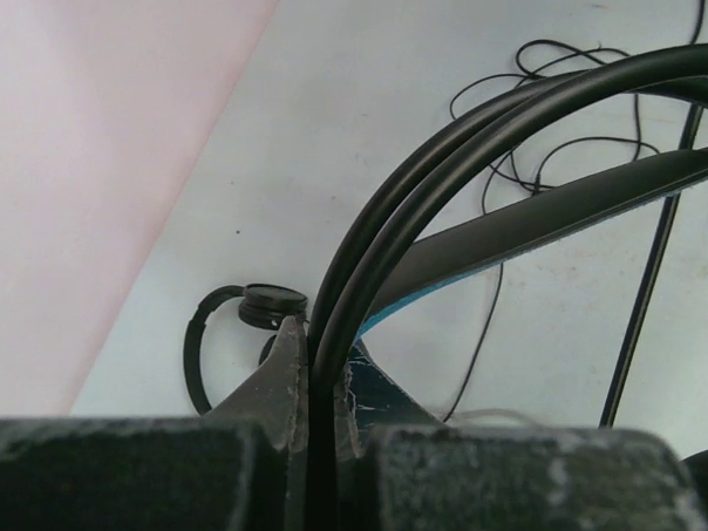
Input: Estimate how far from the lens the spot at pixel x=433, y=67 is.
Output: 560 mm
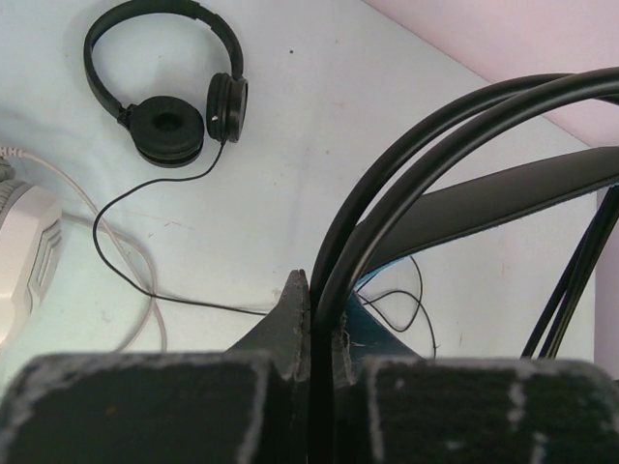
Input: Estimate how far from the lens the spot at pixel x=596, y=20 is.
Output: 540 mm
